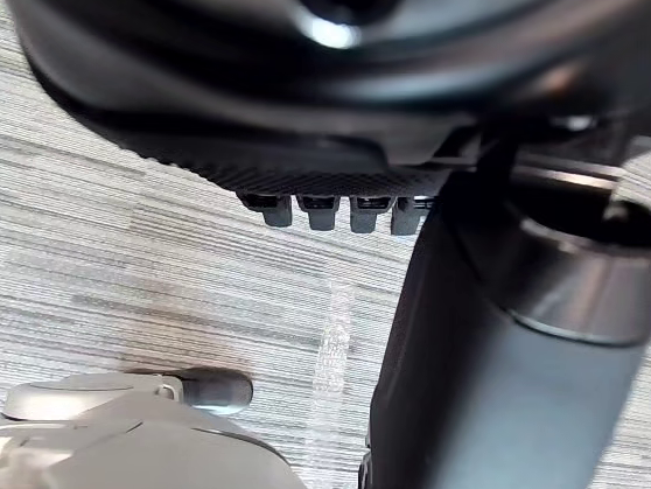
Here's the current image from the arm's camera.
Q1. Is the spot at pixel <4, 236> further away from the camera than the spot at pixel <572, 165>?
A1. Yes

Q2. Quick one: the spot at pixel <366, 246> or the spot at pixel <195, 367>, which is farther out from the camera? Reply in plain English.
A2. Probably the spot at pixel <366, 246>.

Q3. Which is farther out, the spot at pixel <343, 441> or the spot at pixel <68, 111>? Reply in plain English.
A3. My answer is the spot at pixel <343, 441>.

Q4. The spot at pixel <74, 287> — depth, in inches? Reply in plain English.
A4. It's 20.0 inches away.

